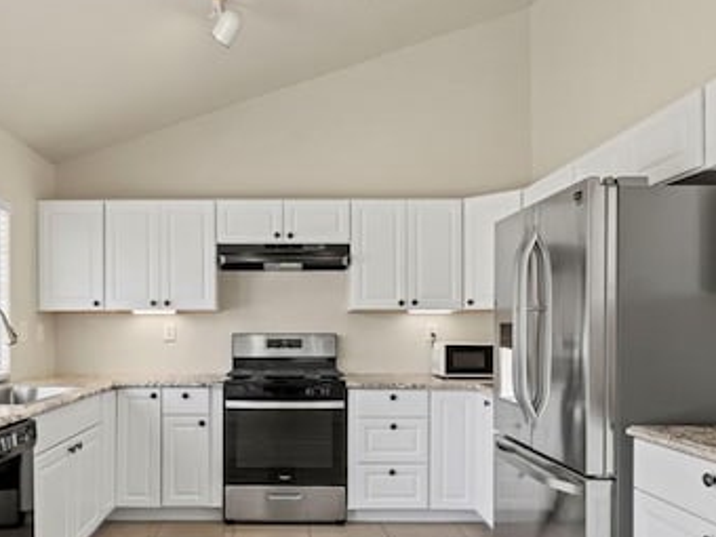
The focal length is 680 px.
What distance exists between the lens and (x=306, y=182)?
495 cm

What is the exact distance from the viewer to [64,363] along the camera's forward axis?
472 cm

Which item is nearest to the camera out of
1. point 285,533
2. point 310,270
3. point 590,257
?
point 590,257

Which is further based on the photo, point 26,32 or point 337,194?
point 337,194

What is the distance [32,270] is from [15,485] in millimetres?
2263

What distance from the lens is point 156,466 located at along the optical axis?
13.5 feet

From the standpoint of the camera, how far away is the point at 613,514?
2.47m

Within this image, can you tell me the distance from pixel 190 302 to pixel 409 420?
5.39 feet

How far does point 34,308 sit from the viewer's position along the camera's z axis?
435 cm

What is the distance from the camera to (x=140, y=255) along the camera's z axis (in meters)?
4.48

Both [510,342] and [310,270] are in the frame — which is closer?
[510,342]

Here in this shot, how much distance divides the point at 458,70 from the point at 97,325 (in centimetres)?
320

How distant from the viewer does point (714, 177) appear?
277 centimetres

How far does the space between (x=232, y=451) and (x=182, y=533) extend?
0.58m

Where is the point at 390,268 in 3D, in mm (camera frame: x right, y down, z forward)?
(202, 11, 4627)

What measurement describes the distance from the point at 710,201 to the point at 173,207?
3149 millimetres

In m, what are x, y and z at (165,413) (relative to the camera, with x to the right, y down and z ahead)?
(-1.23, 0.93, 4.15)

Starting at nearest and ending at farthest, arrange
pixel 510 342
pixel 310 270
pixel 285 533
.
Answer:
pixel 510 342 → pixel 285 533 → pixel 310 270

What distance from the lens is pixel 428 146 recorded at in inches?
200

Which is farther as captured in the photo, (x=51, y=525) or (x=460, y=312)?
(x=460, y=312)

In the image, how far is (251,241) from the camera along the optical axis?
4.54 meters

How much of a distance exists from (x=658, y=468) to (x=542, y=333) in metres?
0.74

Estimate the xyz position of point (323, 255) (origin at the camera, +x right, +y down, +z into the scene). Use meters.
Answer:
(-0.25, -0.07, 4.54)
